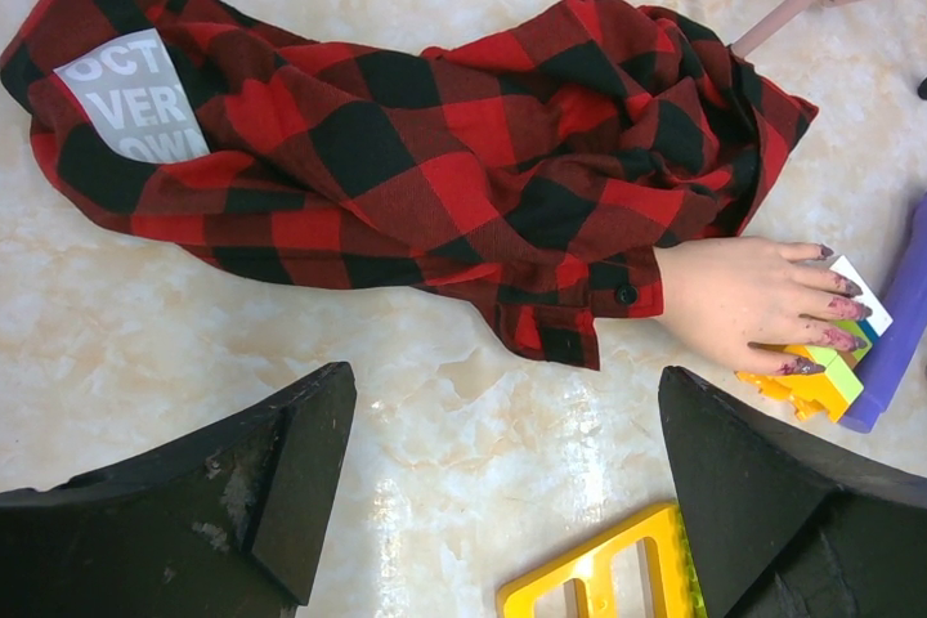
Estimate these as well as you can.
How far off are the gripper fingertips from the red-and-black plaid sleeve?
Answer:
16.4 centimeters
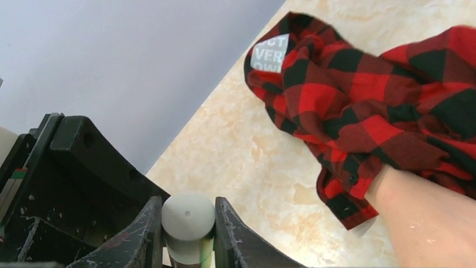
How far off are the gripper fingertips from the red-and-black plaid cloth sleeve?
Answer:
23.7 centimeters
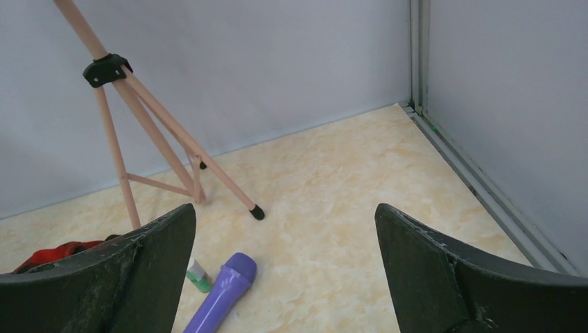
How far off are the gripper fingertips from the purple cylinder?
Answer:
29.4 centimeters
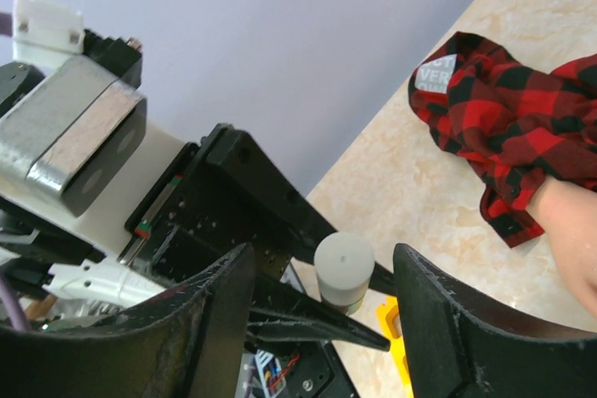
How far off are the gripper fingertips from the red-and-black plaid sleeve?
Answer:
28.4 centimeters
